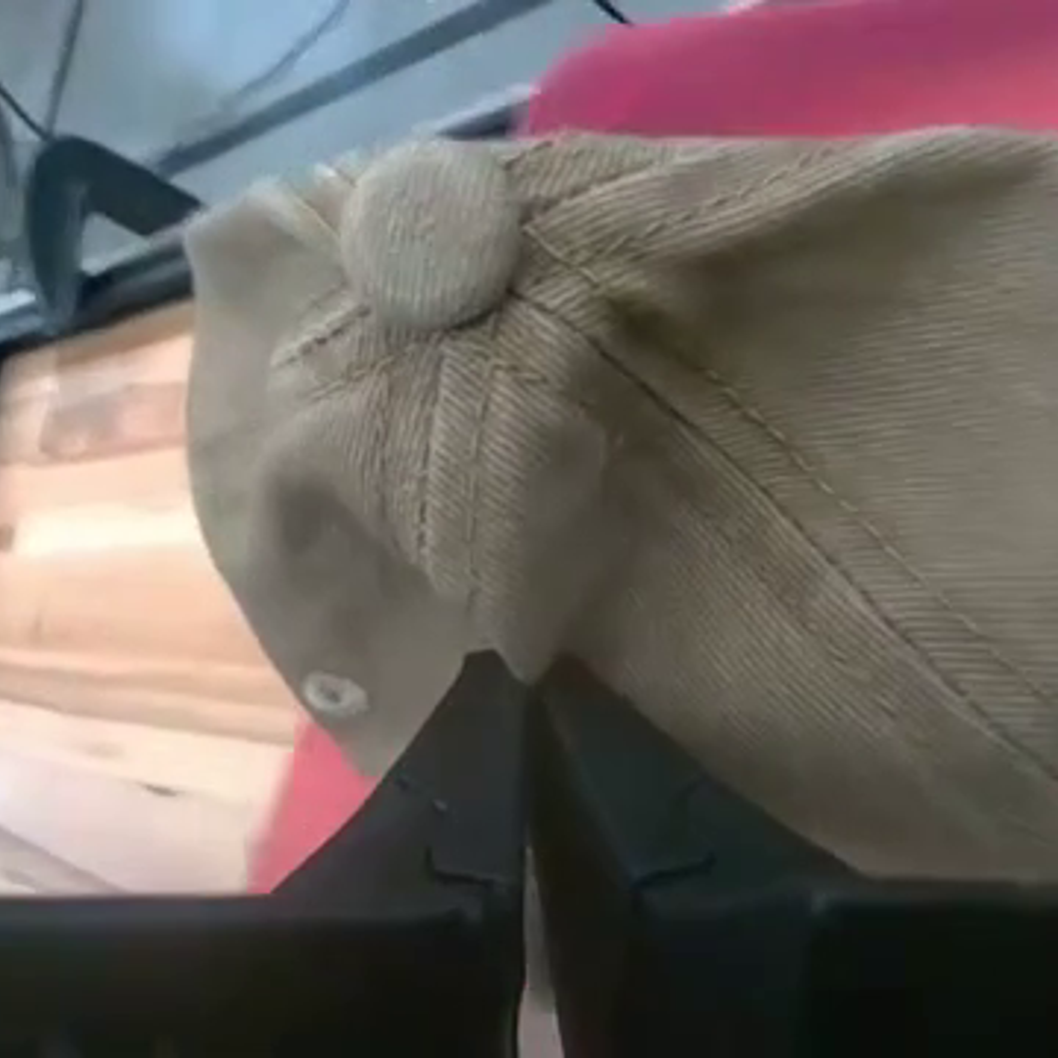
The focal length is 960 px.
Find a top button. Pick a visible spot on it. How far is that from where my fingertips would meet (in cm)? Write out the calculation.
Where the fingertips would meet: at (519, 699), depth ~ 10.9 cm
Top button: at (430, 230), depth ~ 9.2 cm
Forward = object depth - fingertip depth = 9.2 - 10.9 = -1.7 cm
Right of the fingertips ~ -1.0 cm
Down from the fingertips ~ -4.8 cm
Distance = sqrt(forward**2 + right**2 + down**2) = sqrt((-1.7)**2 + (-1.0)**2 + (-4.8)**2) = 5.2 cm
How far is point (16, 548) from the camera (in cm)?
46.5
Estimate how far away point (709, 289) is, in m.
0.095
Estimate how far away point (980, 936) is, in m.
0.035
